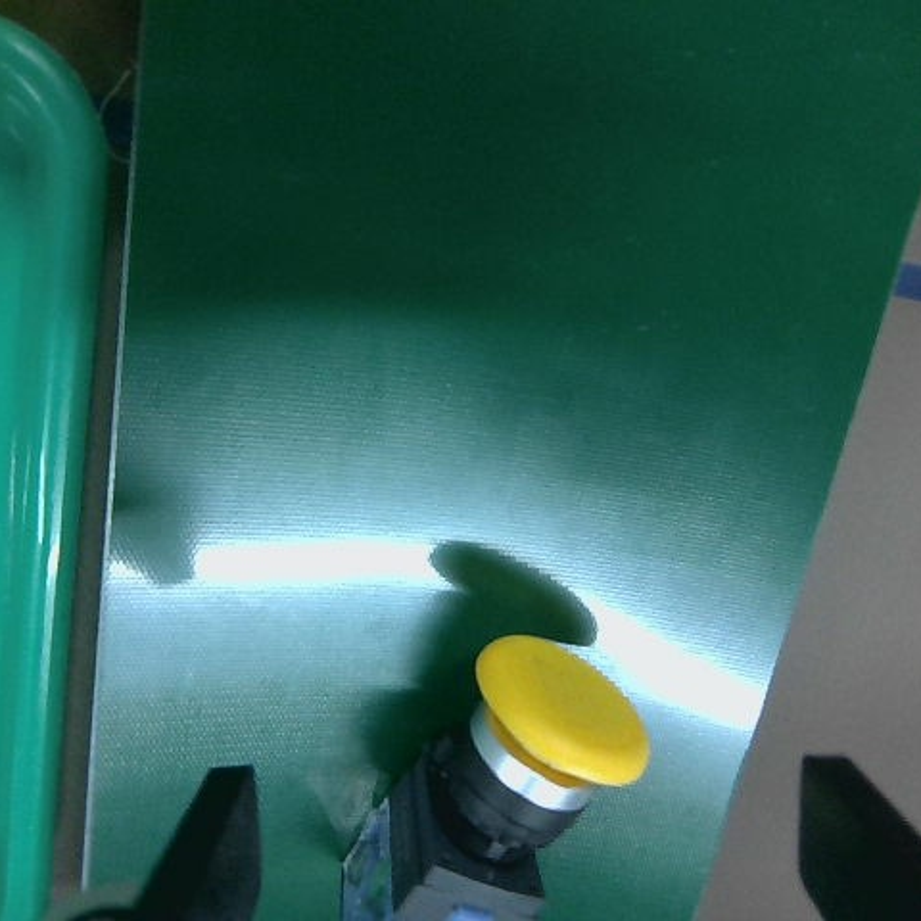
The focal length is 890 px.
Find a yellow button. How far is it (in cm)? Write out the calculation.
Pixel: (557, 708)
Opposite edges: (476, 663), (644, 767)
Apparent size = √((644 - 476)² + (767 - 663)²) = 198 px
Actual size ≈ 3.6 cm
Depth = focal length · actual size / apparent size = 890 · 3.6 / 198 = 16.2 cm
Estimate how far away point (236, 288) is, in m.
0.161
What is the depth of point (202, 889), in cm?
11.5
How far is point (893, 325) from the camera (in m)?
0.264
